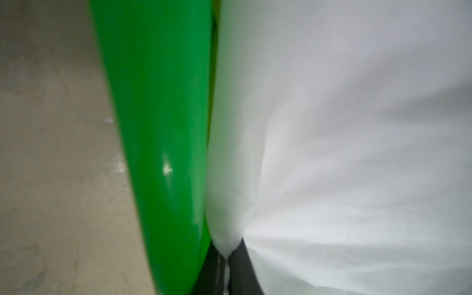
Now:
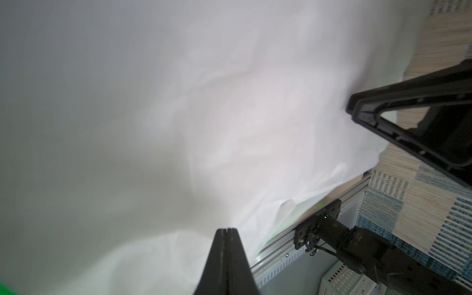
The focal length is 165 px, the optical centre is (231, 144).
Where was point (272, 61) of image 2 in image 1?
out of view
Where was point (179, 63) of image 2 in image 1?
out of view
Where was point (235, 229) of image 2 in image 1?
moved
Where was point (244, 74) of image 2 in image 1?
out of view
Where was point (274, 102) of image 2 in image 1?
out of view
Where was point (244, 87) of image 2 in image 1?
out of view
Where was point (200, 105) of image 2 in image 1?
out of view
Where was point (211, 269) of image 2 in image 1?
on the gripper
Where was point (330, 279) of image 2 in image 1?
out of view
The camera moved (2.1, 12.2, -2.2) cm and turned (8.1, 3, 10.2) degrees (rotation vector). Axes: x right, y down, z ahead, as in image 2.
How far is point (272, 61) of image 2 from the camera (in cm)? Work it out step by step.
In image 1: out of view, so can't triangulate
Depth ≈ 8.6 cm
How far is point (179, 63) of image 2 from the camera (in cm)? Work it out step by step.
In image 1: out of view, so can't triangulate
Depth ≈ 7.2 cm
